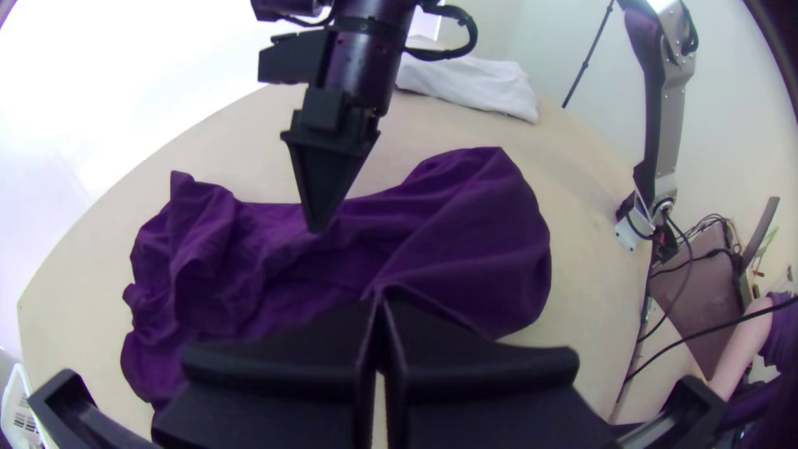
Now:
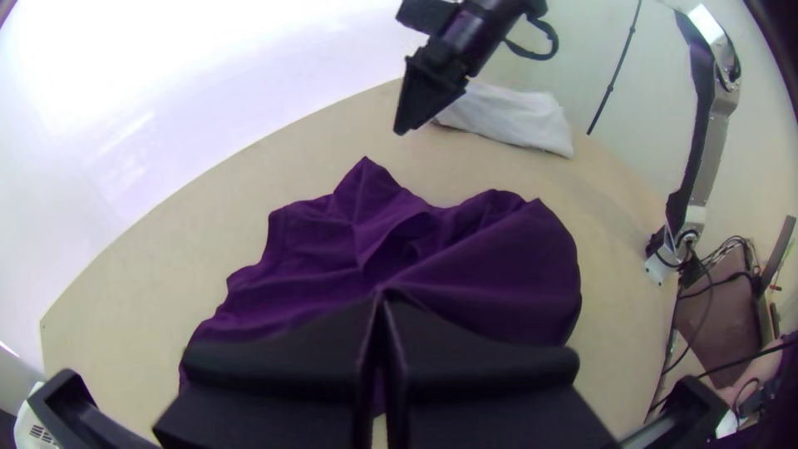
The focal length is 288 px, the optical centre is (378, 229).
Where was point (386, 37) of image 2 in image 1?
hidden
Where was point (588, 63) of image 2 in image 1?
[564, 41]
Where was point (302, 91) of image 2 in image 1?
hidden
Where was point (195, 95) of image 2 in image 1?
[161, 71]
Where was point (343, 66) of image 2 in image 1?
hidden
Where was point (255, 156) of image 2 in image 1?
[216, 126]
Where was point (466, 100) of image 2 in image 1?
[426, 66]
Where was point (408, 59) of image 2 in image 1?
moved
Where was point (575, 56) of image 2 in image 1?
[550, 34]
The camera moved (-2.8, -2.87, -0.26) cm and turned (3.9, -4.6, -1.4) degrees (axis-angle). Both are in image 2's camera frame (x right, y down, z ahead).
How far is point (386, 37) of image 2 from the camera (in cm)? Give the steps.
Match in image 1: hidden, so can't triangulate
Depth ≈ 65.0 cm
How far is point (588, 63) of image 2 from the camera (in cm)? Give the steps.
Match in image 1: (564, 41)
Lens distortion: too large to triangulate
Depth ≈ 121.2 cm
